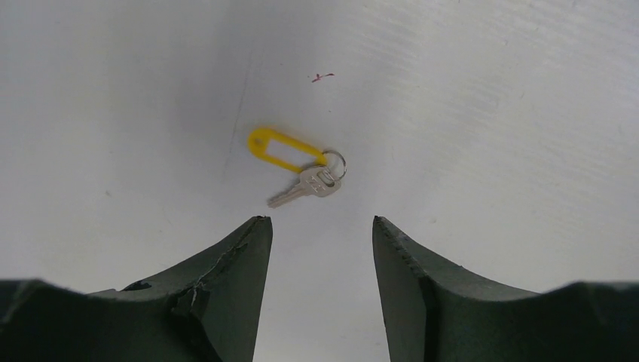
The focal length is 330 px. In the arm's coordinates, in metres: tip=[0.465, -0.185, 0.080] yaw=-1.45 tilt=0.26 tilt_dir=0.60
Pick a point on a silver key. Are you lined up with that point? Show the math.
Silver key: pixel (318, 184)
Going straight down, the gripper lands at: (334, 155)
Offset right in the picture ≈ -0.010 m
Offset up in the picture ≈ -0.023 m
Picture right, in the arm's axes = (cos(yaw), sin(yaw)) = (cos(-1.45), sin(-1.45)) = (0.121, -0.993)
Picture up, in the arm's axes = (-sin(yaw), cos(yaw)) = (0.993, 0.121)
Move = offset right × picture right + offset up × picture up = -0.010 × (0.121, -0.993) + (-0.023) × (0.993, 0.121) = (-0.024, 0.007) m
Target = tip + move = (0.465, -0.185) + (-0.024, 0.007) = (0.441, -0.178) m
Distance to move = √((-0.024)² + 0.007²) = 0.025 m
Lined up (within 0.02 m)? 0.025 ≥ 0.02, so no
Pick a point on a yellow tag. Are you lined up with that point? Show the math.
Yellow tag: pixel (262, 135)
Going straight down, the gripper lands at: (334, 155)
Offset right in the picture ≈ -0.043 m
Offset up in the picture ≈ 0.011 m
Picture right, in the arm's axes = (cos(yaw), sin(yaw)) = (cos(-1.45), sin(-1.45)) = (0.121, -0.993)
Picture up, in the arm's axes = (-sin(yaw), cos(yaw)) = (0.993, 0.121)
Move = offset right × picture right + offset up × picture up = -0.043 × (0.121, -0.993) + 0.011 × (0.993, 0.121) = (0.006, 0.044) m
Target = tip + move = (0.465, -0.185) + (0.006, 0.044) = (0.471, -0.141) m
Distance to move = √(0.006² + 0.044²) = 0.044 m
Lined up (within 0.02 m)? 0.044 ≥ 0.02, so no
